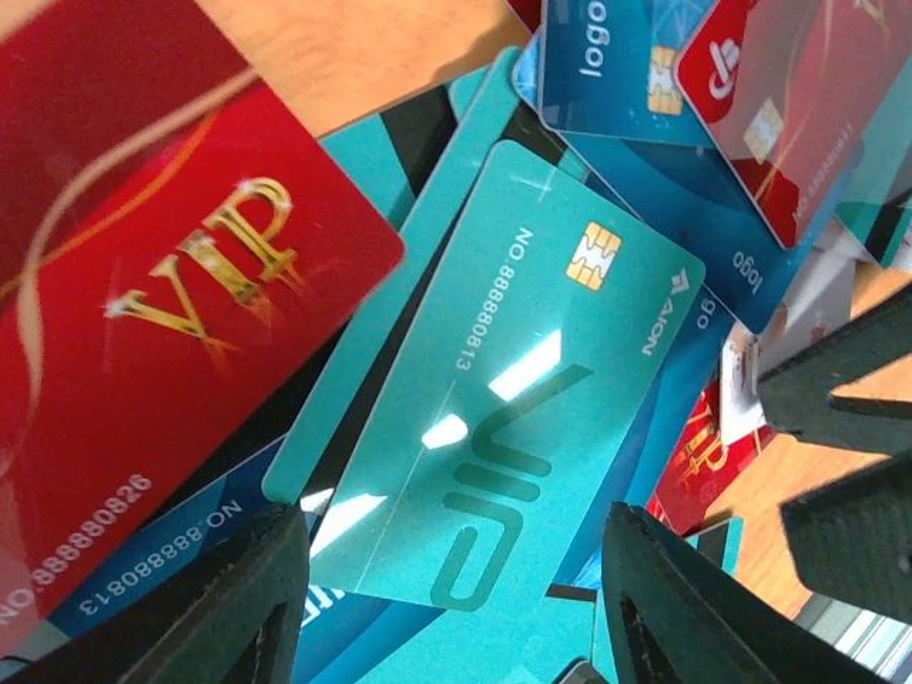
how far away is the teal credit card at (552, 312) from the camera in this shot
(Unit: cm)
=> 10.4 cm.
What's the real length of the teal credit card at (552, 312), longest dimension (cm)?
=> 8.6 cm.
